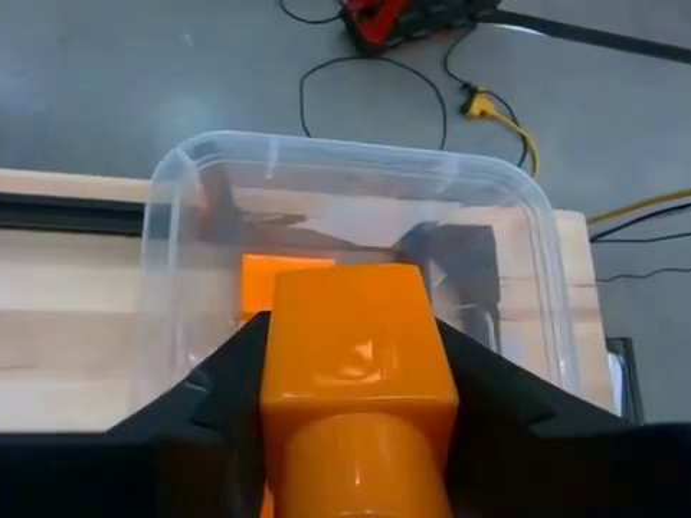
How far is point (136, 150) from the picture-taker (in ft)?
3.81

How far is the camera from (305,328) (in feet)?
0.27

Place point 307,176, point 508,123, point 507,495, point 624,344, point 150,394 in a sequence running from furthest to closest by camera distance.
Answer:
1. point 508,123
2. point 624,344
3. point 307,176
4. point 150,394
5. point 507,495

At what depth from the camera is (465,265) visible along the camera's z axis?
35.7cm

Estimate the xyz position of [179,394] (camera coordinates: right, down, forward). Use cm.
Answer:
(-2.4, 1.9, 6.5)

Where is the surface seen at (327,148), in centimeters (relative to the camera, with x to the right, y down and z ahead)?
(-0.8, -4.9, 21.1)

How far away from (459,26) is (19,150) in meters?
1.33

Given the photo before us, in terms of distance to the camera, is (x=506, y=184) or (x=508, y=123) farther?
(x=508, y=123)

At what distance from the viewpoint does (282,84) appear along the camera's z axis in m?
1.33

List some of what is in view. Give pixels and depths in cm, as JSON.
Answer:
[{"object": "orange block", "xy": [350, 346], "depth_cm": 7.9}]

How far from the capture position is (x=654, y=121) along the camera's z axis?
174.8 centimetres

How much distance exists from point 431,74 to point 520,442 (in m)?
1.58

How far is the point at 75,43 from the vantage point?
1.18 meters

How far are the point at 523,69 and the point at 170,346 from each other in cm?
173.1

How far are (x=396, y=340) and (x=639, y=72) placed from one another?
6.987 ft

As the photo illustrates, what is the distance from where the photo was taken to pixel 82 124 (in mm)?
1135

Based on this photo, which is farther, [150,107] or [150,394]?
[150,107]

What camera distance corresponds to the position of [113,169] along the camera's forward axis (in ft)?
3.71
